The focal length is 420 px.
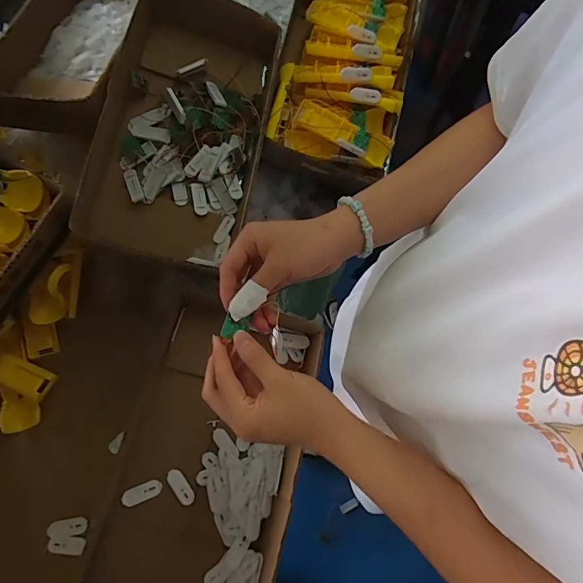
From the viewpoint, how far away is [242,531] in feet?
1.850

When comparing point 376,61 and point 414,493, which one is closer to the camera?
point 414,493

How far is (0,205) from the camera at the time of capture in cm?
53.0

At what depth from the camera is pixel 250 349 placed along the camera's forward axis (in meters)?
0.363

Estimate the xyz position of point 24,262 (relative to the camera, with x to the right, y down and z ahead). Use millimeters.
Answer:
(-330, -37, 508)

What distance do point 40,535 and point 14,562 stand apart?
0.038m

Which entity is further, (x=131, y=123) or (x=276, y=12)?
(x=276, y=12)

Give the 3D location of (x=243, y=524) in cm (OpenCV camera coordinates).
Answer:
(-6.5, 31.0, 56.5)

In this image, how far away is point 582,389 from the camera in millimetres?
179

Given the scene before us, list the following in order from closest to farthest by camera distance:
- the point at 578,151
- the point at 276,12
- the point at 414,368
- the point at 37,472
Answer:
the point at 578,151 → the point at 414,368 → the point at 37,472 → the point at 276,12

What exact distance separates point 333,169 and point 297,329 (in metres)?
0.269

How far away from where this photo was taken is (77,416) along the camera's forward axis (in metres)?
0.633

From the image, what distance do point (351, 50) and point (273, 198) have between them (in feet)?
0.922

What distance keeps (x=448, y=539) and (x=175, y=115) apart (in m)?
0.633

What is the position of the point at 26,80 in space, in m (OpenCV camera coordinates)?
(-0.418, -0.333, 0.641)

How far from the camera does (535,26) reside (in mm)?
335

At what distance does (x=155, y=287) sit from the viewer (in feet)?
2.096

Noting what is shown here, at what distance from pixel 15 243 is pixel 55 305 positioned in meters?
0.109

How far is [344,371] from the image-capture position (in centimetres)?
40.9

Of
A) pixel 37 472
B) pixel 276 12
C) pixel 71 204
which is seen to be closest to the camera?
pixel 71 204

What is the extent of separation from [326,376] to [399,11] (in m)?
0.676

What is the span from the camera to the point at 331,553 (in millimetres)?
1284

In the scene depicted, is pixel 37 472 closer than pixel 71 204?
No
